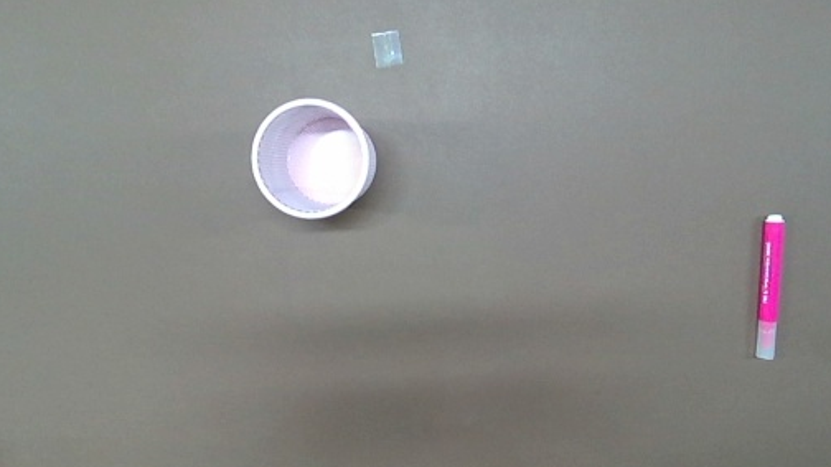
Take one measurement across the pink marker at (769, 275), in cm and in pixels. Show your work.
Real size ≈ 13.3 cm
Edge pixels: (763, 359), (775, 216)
Size in pixels = √((775 − 763)² + (359 − 216)²) = 144 px
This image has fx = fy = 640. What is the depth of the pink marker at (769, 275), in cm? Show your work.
Distance = focal length × real size ÷ size in pixels = 640 × 13.3 ÷ 144 = 59.1 cm
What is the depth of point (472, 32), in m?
0.556
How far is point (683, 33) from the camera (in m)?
0.550
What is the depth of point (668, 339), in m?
0.591
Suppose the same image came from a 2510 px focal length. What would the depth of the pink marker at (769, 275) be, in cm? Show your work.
Distance = focal length × real size ÷ size in pixels = 2510 × 13.3 ÷ 144 = 231.8 cm
